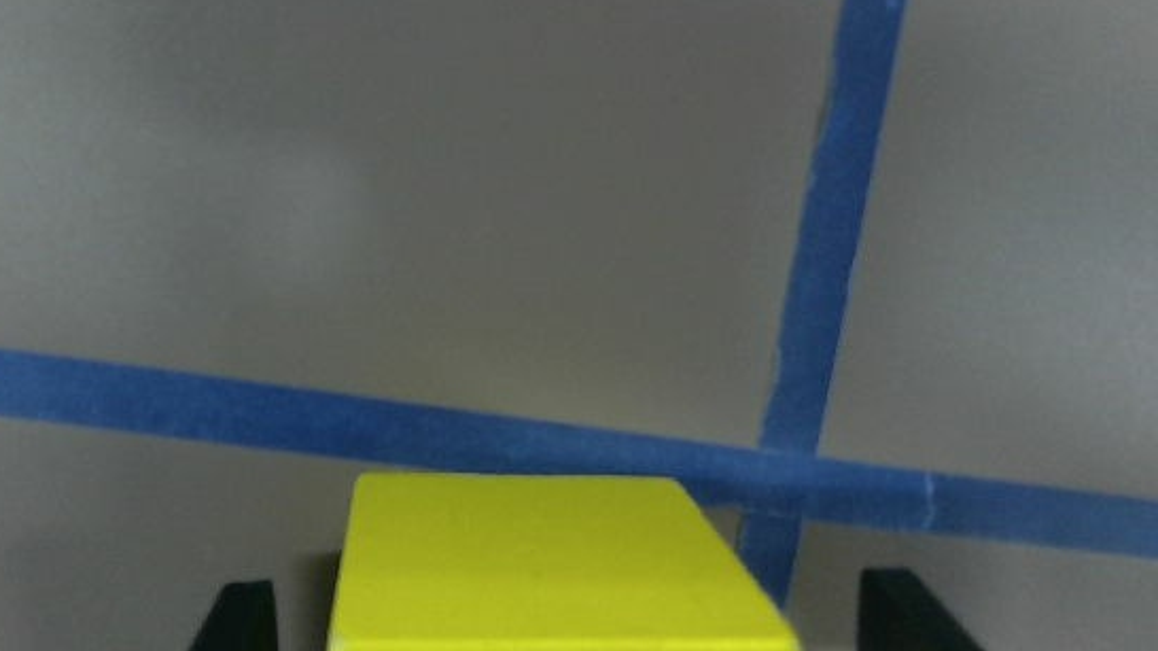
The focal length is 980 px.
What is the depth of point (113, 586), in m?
0.148
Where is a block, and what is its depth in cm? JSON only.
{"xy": [518, 613], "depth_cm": 10.5}
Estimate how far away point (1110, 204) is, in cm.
15.5
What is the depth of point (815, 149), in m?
0.150
